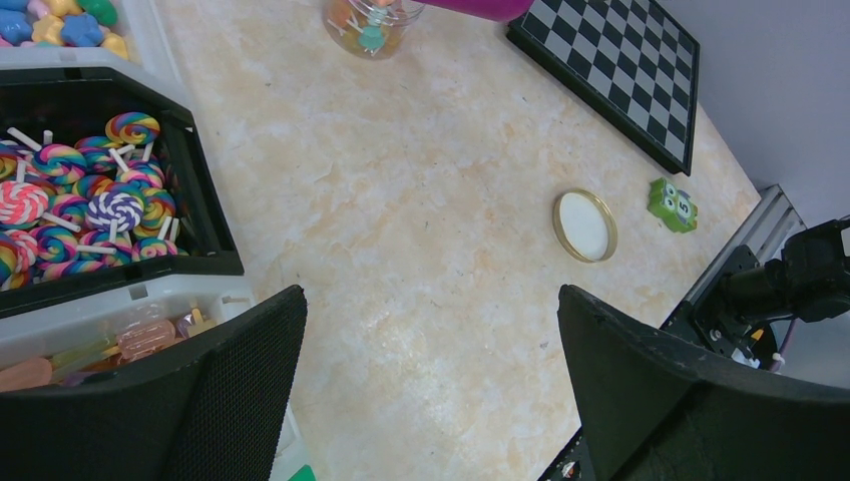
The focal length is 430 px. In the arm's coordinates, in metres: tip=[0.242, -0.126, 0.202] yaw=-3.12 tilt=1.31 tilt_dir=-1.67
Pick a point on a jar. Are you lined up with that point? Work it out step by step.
Jar: pixel (367, 24)
Where the gripper would land if it went straight down: (319, 363)
Offset right in the image ≈ 0.003 m
Offset up in the image ≈ 0.291 m
Image right, in the arm's axes = (cos(yaw), sin(yaw)) = (cos(-3.12), sin(-3.12)) = (-1.000, -0.022)
Image up, in the arm's axes = (-sin(yaw), cos(yaw)) = (0.022, -1.000)
Move = offset right × image right + offset up × image up = 0.003 × (-1.000, -0.022) + 0.291 × (0.022, -1.000) = (0.003, -0.291) m
Goal = tip + move = (0.242, -0.126) + (0.003, -0.291) = (0.245, -0.417) m
Distance to move = √(0.003² + (-0.291)²) = 0.291 m
Lined up (within 0.02 m)? 0.291 ≥ 0.02, so no
